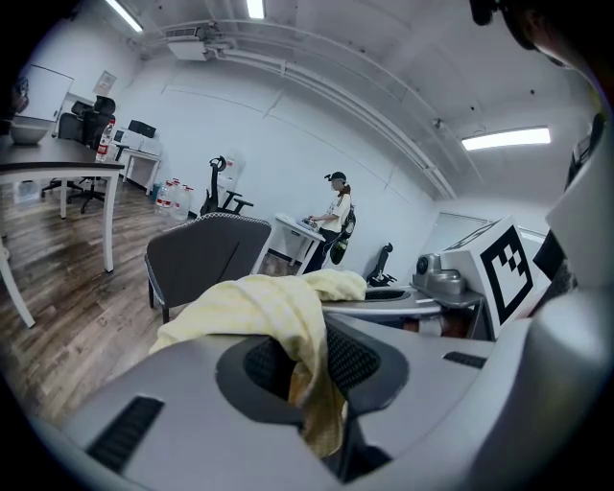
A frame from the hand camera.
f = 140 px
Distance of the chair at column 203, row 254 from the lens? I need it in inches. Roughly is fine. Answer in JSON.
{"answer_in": 14}

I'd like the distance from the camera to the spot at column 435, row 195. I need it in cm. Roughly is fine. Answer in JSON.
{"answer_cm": 266}

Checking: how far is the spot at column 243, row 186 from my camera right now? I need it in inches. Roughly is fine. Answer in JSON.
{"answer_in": 83}

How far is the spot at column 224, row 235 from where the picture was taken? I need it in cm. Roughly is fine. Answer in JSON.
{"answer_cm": 38}

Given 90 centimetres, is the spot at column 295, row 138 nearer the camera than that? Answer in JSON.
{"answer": false}

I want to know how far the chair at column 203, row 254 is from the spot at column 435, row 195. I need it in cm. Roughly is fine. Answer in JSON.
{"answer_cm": 419}

